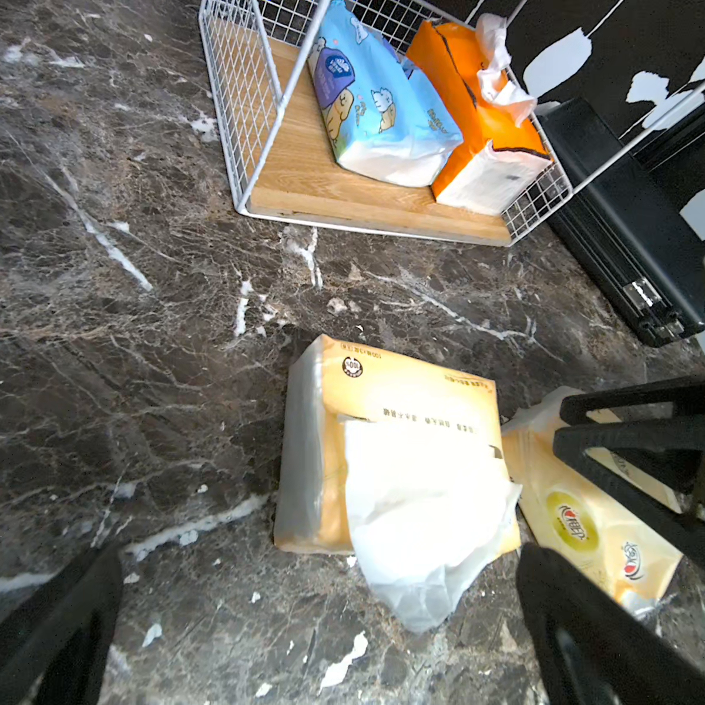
Q1. How far away along the pointing direction is the light blue pack at pixel <393, 130> from the gripper fingertips?
A1. Approximately 11.3 inches.

Q2. Is the pale yellow tissue pack at pixel <581, 522> on the left or right of the gripper as seen in the photo?
A2. Going by the photo, right.

Q3. How far is the orange box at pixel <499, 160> from the end of the gripper fingers?
A3. The fingertips are 13.6 inches from the orange box.

Q4. Where is the light blue pack at pixel <393, 130> vertically relative to where my hand is pointing, in the wrist camera image?
A4. Jog 3.4 inches up.

Q5. Please tell me the depth of the pale yellow tissue pack at pixel <581, 522> as seen from the camera.
A5. 9.9 inches, roughly.

Q6. What's the lateral misalignment of the light blue pack at pixel <393, 130> relative to the jaws?
A6. 2.1 inches right, approximately.

